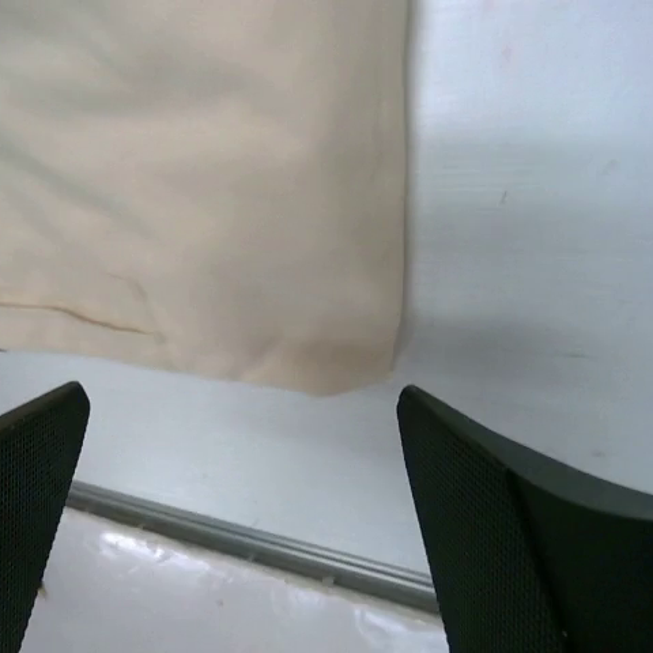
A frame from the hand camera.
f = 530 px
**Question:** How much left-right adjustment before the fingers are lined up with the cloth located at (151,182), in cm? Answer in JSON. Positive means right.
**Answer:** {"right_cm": -4.9}

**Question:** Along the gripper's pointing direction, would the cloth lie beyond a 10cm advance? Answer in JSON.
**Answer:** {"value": true}

